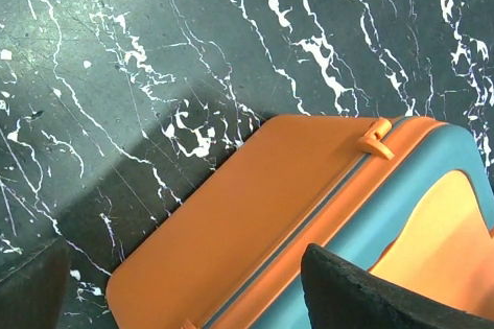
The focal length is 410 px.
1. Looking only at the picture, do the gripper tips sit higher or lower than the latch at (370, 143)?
The gripper tips are lower in the picture.
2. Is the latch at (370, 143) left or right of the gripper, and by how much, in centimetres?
Close to 9.0 centimetres right.
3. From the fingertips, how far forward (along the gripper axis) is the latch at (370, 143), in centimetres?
About 6.8 centimetres along the axis.
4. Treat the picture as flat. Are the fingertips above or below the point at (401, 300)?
The fingertips appear above the point at (401, 300) in the picture.
